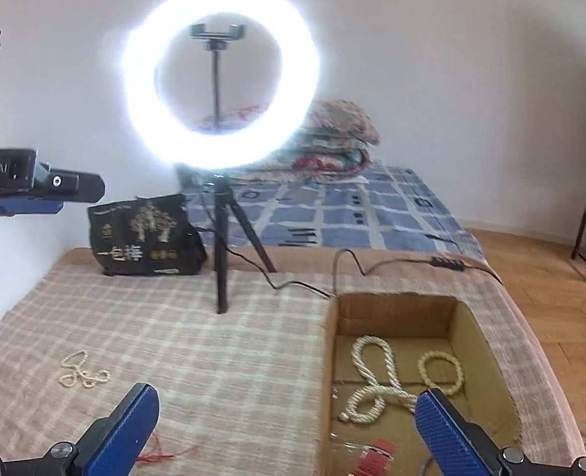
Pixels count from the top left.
**Question:** The spot at column 296, row 317 — depth in cm? Tell me briefly.
**Answer:** Close to 41.9 cm.

**Question:** Between the cardboard box near column 477, row 357 and the spot at column 107, row 449, how far is it in cm? Tell me briefly.
**Answer:** It's about 33.8 cm.

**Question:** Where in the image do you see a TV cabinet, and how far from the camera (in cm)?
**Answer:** I'd need a view that shows the TV cabinet, and this one doesn't.

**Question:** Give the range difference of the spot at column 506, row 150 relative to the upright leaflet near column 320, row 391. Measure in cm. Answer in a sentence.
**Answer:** I can't tell, because I don't see any upright leaflet.

**Question:** What depth does the camera see the spot at column 289, row 96 at in cm? Tell me briefly.
**Answer:** Depth: 35.3 cm.

